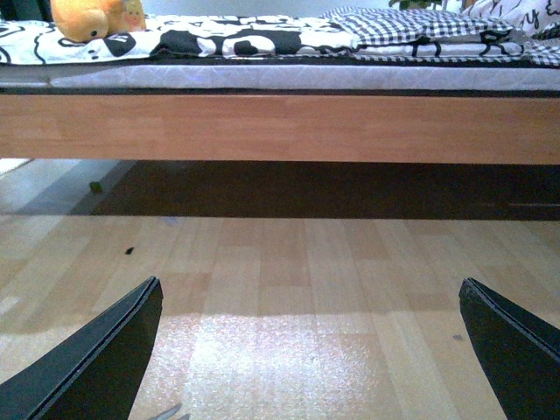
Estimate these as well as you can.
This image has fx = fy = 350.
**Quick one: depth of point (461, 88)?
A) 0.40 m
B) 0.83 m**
B)

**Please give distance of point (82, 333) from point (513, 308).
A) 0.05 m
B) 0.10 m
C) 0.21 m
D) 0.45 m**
B)

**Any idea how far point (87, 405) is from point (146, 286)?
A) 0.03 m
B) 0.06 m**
A)

